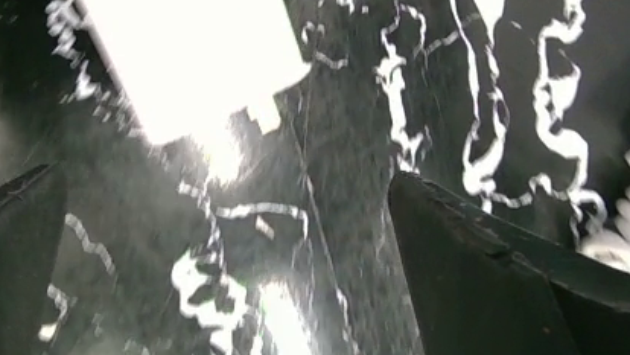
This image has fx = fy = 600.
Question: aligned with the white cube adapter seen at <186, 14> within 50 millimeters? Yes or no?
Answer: Yes.

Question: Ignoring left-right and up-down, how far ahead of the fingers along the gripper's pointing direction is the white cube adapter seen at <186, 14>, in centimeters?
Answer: 4.5

